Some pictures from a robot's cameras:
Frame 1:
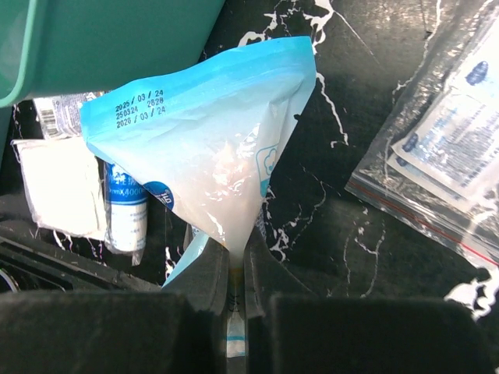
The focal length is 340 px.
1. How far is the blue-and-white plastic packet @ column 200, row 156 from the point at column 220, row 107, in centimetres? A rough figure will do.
2
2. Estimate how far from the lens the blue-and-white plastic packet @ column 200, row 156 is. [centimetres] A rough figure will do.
11
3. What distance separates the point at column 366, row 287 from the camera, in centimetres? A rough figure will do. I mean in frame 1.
23
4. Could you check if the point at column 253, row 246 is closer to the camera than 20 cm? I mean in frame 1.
Yes.
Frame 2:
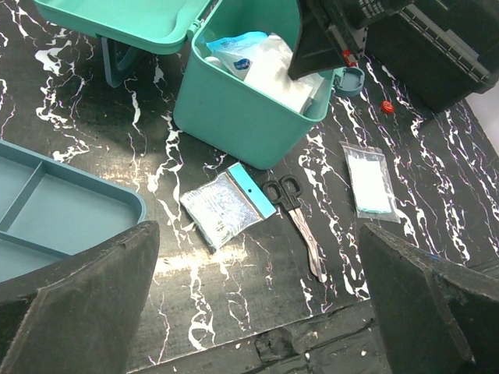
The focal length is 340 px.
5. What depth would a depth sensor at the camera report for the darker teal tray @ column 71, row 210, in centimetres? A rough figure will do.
34
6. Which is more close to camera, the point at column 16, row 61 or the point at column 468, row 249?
point at column 16, row 61
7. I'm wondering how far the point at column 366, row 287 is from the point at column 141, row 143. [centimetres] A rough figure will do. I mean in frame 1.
18
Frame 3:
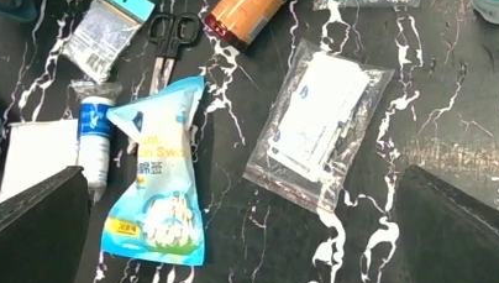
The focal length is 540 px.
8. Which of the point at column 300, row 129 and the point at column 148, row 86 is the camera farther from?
point at column 148, row 86
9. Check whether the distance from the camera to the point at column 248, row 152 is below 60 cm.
Yes.
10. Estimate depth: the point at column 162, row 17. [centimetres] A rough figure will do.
53
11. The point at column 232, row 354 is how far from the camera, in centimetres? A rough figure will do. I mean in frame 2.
34
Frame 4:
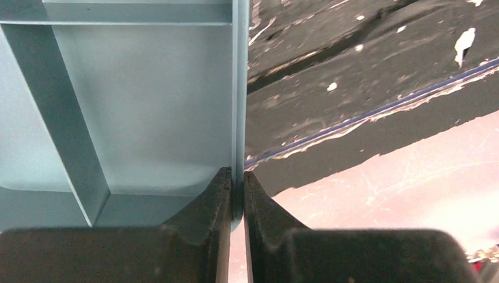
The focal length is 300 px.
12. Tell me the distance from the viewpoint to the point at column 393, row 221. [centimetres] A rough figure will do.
37
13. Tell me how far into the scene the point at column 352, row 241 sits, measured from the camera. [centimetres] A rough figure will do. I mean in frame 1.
22
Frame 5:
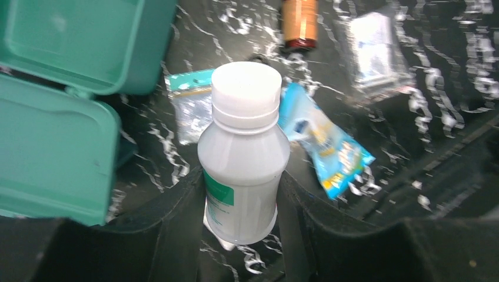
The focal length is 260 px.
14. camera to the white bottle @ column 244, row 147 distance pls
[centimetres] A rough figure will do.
10
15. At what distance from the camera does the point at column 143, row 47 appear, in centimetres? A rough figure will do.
26
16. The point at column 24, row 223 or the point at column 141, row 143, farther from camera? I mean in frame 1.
point at column 24, row 223
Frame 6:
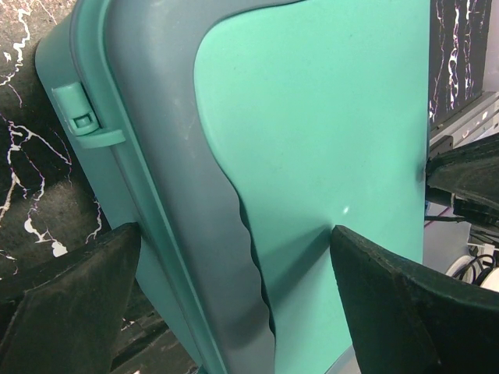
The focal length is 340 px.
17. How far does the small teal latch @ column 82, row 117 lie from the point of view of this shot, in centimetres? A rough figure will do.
10
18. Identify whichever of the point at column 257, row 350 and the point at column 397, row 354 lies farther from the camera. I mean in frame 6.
point at column 257, row 350
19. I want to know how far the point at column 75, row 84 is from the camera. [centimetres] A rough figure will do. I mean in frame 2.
40
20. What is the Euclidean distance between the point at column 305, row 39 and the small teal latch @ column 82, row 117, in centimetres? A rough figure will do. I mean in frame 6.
7
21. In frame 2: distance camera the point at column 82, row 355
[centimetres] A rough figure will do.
9
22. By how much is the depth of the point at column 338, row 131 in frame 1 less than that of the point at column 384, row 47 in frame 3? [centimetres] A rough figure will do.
22
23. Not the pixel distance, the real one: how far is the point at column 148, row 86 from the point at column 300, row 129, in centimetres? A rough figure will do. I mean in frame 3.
17
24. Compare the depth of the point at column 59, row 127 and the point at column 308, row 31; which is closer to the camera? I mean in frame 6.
point at column 308, row 31
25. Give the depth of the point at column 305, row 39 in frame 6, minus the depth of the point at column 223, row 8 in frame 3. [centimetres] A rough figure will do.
-34
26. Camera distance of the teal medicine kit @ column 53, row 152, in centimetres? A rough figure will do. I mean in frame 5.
29
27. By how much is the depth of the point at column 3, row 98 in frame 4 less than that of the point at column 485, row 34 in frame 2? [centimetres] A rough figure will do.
42
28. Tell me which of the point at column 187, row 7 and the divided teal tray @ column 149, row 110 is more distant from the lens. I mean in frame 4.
divided teal tray @ column 149, row 110
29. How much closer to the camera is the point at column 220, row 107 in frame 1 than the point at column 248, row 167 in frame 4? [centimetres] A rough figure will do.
13
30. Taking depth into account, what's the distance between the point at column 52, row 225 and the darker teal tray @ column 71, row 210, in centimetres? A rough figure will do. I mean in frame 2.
2
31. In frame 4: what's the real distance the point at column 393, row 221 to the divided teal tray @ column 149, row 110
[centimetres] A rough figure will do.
33
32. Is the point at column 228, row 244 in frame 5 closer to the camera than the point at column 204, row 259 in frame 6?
No.
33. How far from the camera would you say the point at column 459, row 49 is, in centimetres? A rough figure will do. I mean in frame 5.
37
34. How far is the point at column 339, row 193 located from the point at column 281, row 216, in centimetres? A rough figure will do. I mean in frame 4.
23
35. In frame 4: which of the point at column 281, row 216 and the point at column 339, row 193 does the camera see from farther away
point at column 339, row 193
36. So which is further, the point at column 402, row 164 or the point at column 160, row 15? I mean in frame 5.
point at column 402, row 164
